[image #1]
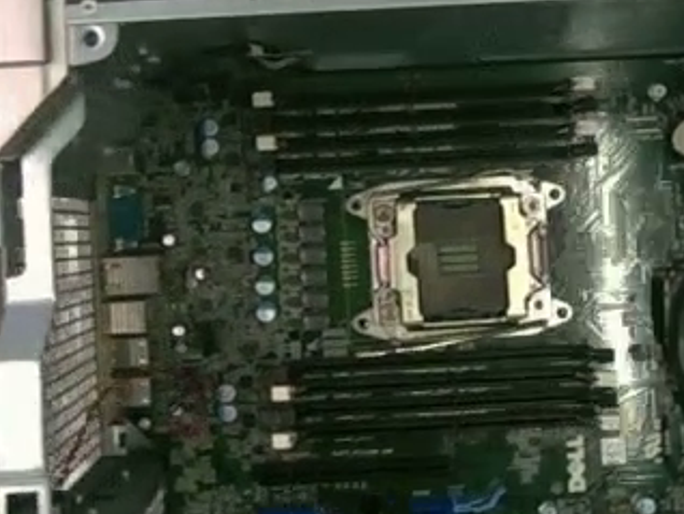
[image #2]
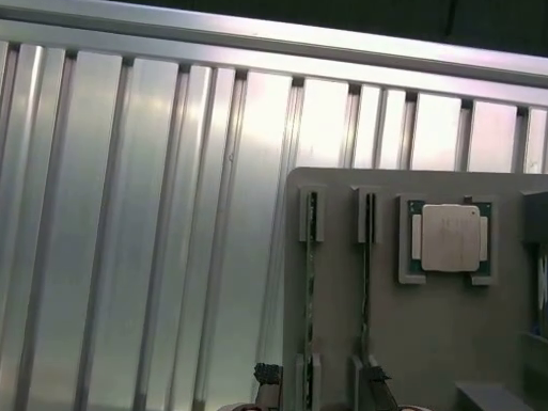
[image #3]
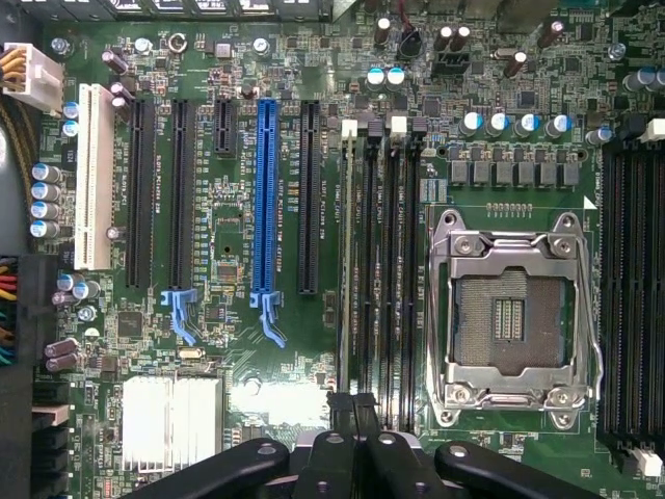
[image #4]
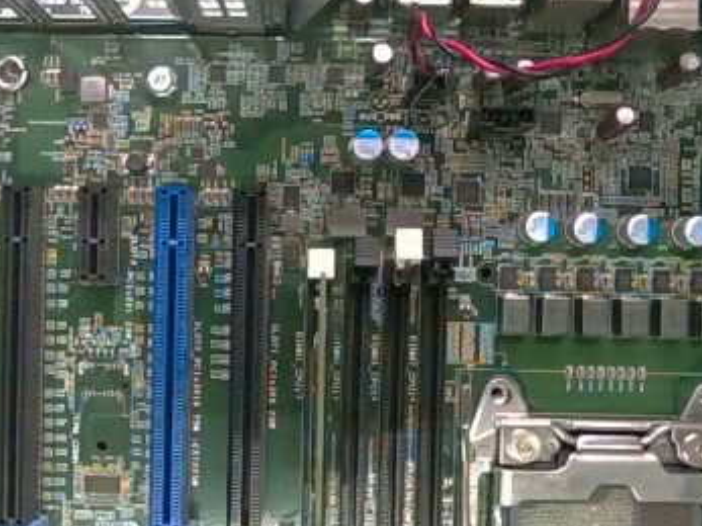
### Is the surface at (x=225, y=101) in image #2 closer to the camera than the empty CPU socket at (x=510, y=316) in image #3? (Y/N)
N.

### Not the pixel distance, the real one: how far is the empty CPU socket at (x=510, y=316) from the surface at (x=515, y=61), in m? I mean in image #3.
0.12

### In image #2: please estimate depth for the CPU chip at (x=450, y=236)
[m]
0.26

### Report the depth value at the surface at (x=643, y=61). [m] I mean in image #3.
0.19

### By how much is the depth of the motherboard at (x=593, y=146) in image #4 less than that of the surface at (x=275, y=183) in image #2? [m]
0.07

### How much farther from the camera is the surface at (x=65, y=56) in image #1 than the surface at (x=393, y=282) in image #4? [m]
0.04

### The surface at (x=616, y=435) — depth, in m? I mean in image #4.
0.21

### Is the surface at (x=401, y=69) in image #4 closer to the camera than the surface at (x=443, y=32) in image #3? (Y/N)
N.

